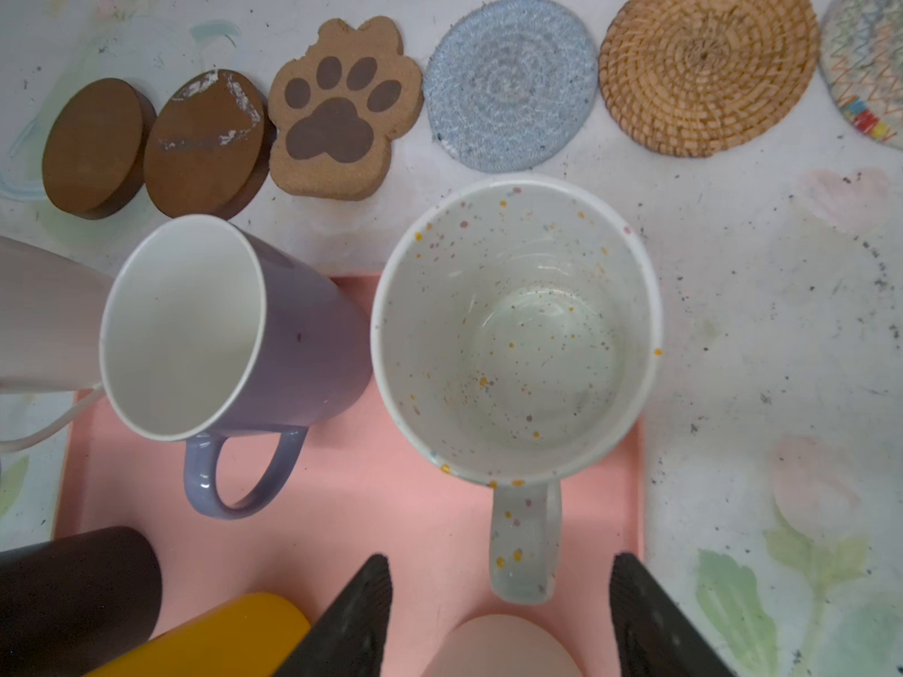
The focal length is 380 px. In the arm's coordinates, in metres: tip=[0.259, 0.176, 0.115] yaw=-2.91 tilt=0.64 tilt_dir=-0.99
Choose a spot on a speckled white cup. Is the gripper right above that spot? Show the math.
Speckled white cup: pixel (517, 313)
Where the gripper would land: (521, 541)
Gap right in the picture ≈ -0.017 m
Gap up in the picture ≈ 0.084 m
Picture right, in the arm's axes = (cos(yaw), sin(yaw)) = (cos(-2.91), sin(-2.91)) = (-0.973, -0.230)
Picture up, in the arm's axes = (-sin(yaw), cos(yaw)) = (0.230, -0.973)
Move = gap right × picture right + gap up × picture up = -0.017 × (-0.973, -0.230) + 0.084 × (0.230, -0.973) = (0.036, -0.078) m
Goal = tip + move = (0.259, 0.176) + (0.036, -0.078) = (0.295, 0.098) m
Length of the move = √(0.036² + (-0.078)²) = 0.086 m
Lined up (within 0.02 m)? 0.086 ≥ 0.02, so no
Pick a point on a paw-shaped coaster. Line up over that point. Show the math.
Paw-shaped coaster: pixel (347, 100)
Where the gripper would land: (521, 541)
Gap right in the picture ≈ -0.132 m
Gap up in the picture ≈ 0.224 m
Picture right, in the arm's axes = (cos(yaw), sin(yaw)) = (cos(-2.91), sin(-2.91)) = (-0.973, -0.230)
Picture up, in the arm's axes = (-sin(yaw), cos(yaw)) = (0.230, -0.973)
Move = gap right × picture right + gap up × picture up = -0.132 × (-0.973, -0.230) + 0.224 × (0.230, -0.973) = (0.180, -0.188) m
Goal = tip + move = (0.259, 0.176) + (0.180, -0.188) = (0.439, -0.012) m
Length of the move = √(0.180² + (-0.188)²) = 0.260 m
Lined up already (within 0.02 m)? 0.260 ≥ 0.02, so no
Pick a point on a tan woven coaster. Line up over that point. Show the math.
Tan woven coaster: pixel (705, 66)
Where the gripper would land: (521, 541)
Gap right in the picture ≈ 0.083 m
Gap up in the picture ≈ 0.207 m
Picture right, in the arm's axes = (cos(yaw), sin(yaw)) = (cos(-2.91), sin(-2.91)) = (-0.973, -0.230)
Picture up, in the arm's axes = (-sin(yaw), cos(yaw)) = (0.230, -0.973)
Move = gap right × picture right + gap up × picture up = 0.083 × (-0.973, -0.230) + 0.207 × (0.230, -0.973) = (-0.033, -0.221) m
Goal = tip + move = (0.259, 0.176) + (-0.033, -0.221) = (0.226, -0.045) m
Length of the move = √((-0.033)² + (-0.221)²) = 0.223 m
Lined up already (within 0.02 m)? 0.223 ≥ 0.02, so no
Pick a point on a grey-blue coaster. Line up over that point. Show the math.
Grey-blue coaster: pixel (513, 64)
Where the gripper would land: (521, 541)
Gap right in the picture ≈ -0.021 m
Gap up in the picture ≈ 0.228 m
Picture right, in the arm's axes = (cos(yaw), sin(yaw)) = (cos(-2.91), sin(-2.91)) = (-0.973, -0.230)
Picture up, in the arm's axes = (-sin(yaw), cos(yaw)) = (0.230, -0.973)
Move = gap right × picture right + gap up × picture up = -0.021 × (-0.973, -0.230) + 0.228 × (0.230, -0.973) = (0.073, -0.217) m
Goal = tip + move = (0.259, 0.176) + (0.073, -0.217) = (0.332, -0.041) m
Length of the move = √(0.073² + (-0.217)²) = 0.229 m
Lined up already (within 0.02 m)? 0.229 ≥ 0.02, so no
